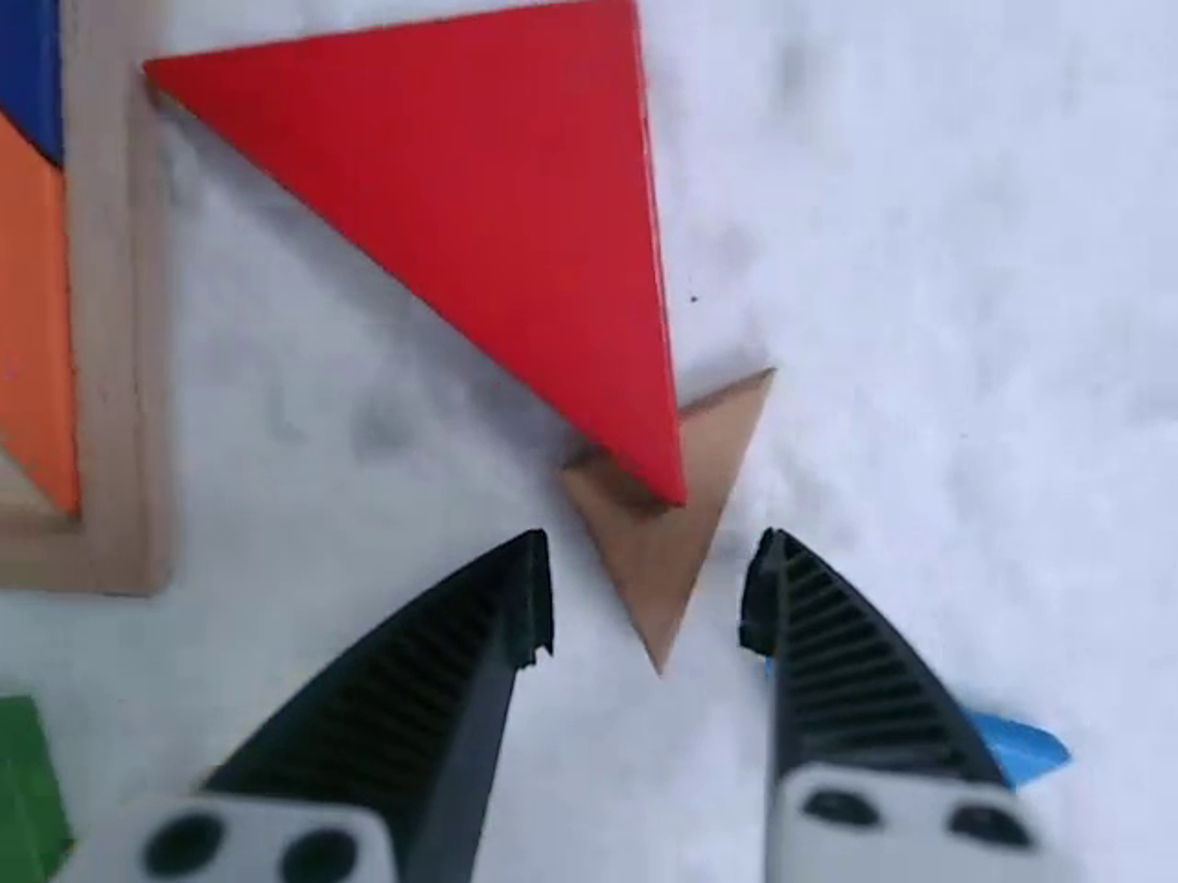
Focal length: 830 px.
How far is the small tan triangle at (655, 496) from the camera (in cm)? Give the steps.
Actual size ≈ 2.5 cm
Edge pixels: (567, 463), (718, 521)
Apparent size = √((718 - 567)² + (521 - 463)²) = 162 px
Distance from the camera = focal length × actual size / apparent size = 830 × 2.5 / 162 = 12.8 cm
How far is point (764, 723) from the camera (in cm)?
13.9
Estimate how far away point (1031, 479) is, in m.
0.130
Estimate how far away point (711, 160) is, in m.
0.123
